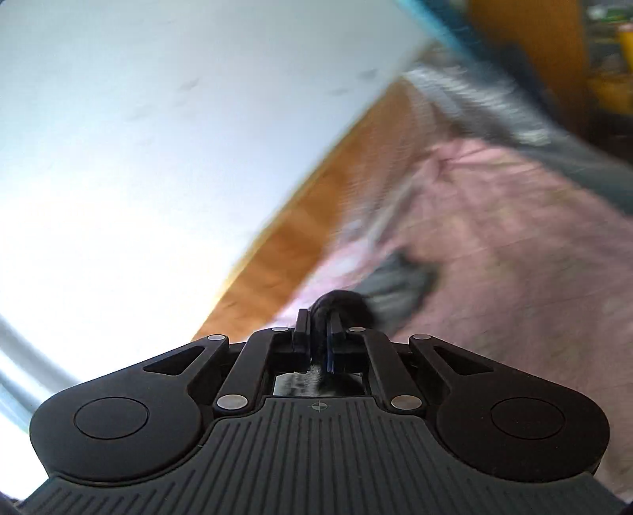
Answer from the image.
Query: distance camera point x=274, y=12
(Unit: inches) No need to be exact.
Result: 19 inches
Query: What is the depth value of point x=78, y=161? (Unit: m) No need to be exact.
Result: 0.50 meters
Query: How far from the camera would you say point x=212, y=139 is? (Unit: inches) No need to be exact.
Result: 23 inches
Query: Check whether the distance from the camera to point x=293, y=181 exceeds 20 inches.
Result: yes
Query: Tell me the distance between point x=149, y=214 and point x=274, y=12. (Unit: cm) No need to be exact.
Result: 55 centimeters
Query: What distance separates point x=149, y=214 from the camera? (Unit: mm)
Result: 612 millimeters
